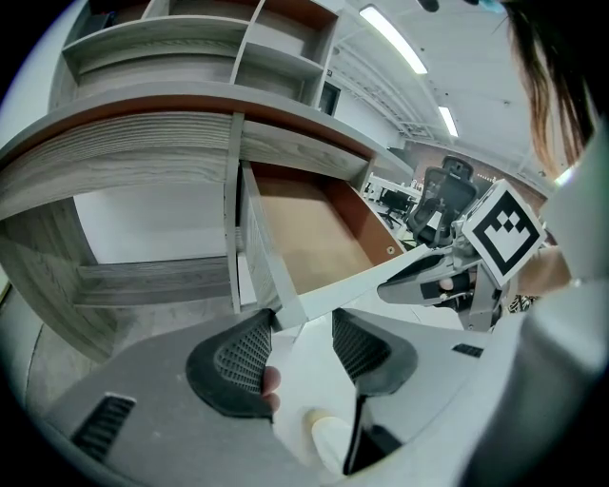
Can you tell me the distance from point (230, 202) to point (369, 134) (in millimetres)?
4645

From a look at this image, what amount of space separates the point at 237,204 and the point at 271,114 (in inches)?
4.34

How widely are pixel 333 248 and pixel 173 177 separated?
8.35 inches

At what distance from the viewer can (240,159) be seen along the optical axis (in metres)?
0.152

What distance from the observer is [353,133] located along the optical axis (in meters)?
0.127

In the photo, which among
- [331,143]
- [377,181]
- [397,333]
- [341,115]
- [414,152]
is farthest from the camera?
[414,152]

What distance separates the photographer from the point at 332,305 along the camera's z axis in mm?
97

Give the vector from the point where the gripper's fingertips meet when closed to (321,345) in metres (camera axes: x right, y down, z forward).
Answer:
(0.077, 0.419, 0.459)

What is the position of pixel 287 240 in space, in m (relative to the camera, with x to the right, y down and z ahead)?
(-0.019, -0.002, 0.186)

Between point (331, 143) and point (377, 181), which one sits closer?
point (331, 143)

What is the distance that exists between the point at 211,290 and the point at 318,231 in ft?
1.269

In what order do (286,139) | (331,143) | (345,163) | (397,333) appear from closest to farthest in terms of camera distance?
(397,333), (286,139), (331,143), (345,163)

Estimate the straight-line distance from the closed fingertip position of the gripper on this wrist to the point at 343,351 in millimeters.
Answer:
41

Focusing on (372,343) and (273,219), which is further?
(273,219)

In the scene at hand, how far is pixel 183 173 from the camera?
0.112m

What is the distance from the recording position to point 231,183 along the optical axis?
0.466ft

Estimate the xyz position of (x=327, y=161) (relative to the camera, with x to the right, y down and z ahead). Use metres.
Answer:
(0.037, -0.119, 0.195)

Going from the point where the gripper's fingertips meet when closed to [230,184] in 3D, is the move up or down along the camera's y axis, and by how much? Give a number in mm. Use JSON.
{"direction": "up", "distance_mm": 117}

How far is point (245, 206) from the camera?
14.3 cm

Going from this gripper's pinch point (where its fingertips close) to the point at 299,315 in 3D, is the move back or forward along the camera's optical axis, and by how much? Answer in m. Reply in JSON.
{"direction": "back", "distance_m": 0.019}

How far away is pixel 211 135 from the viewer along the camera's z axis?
0.106 metres

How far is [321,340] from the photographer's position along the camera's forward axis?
590mm

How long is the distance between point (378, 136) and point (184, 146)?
194.87 inches

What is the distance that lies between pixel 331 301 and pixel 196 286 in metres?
0.460

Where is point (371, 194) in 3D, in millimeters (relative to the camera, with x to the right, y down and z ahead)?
(1613, -1110, 3086)

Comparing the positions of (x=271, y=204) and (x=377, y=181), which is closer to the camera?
(x=271, y=204)

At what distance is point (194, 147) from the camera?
0.104 m
